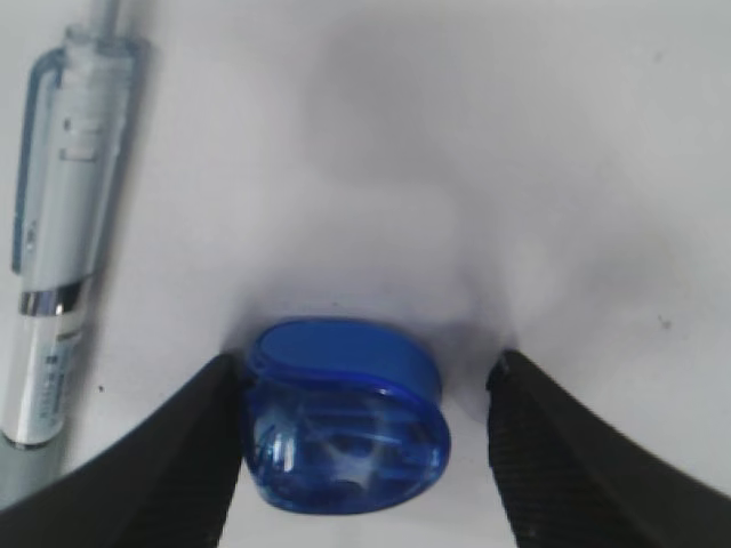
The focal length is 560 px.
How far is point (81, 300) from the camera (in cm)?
10.5
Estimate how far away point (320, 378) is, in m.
0.10
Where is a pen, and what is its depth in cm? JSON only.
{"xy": [57, 263], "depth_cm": 9.8}
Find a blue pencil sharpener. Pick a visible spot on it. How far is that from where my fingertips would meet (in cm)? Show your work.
Where the fingertips would meet: pixel (362, 369), depth ≈ 12.1 cm
Blue pencil sharpener: pixel (344, 417), depth ≈ 9.9 cm
Ahead = object depth − fingertip depth = 9.9 − 12.1 = -2.2 cm
Right of the fingertips ≈ -0.3 cm
Down from the fingertips ≈ 0.4 cm
Straight-line distance = √(ahead² + right² + down²) = √((-2.2)² + (-0.3)² + 0.4²) = 2.3 cm
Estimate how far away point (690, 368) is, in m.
0.12
